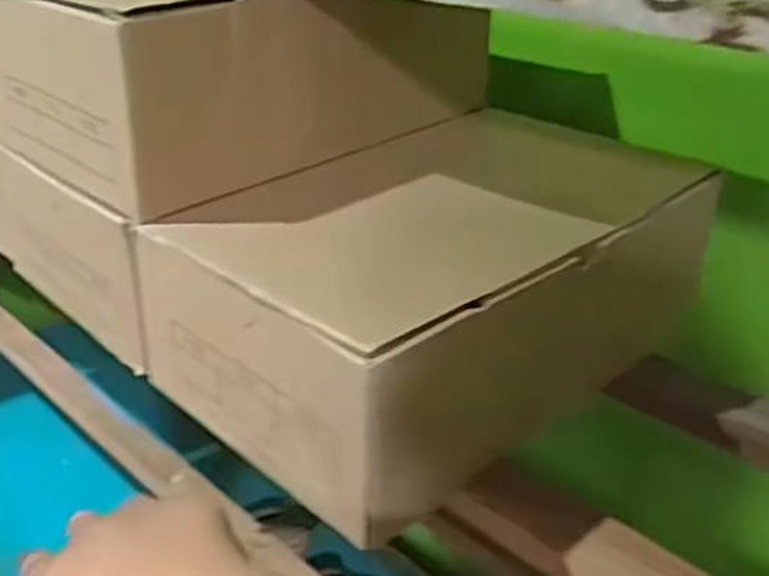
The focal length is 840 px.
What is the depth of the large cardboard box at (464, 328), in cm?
50.9
